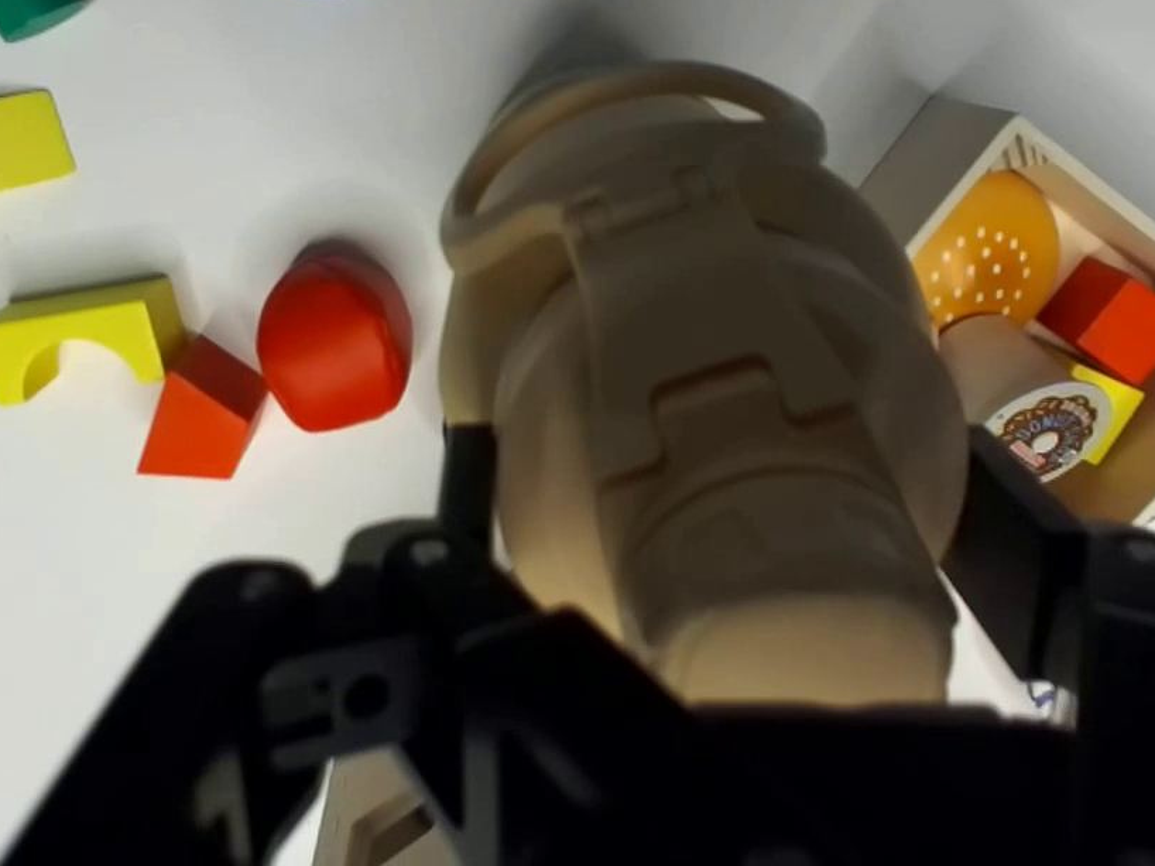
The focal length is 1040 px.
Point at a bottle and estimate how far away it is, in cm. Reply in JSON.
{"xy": [722, 315], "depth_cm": 13.8}
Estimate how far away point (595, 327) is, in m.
0.144
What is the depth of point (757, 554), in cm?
12.4
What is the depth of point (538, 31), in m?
0.368
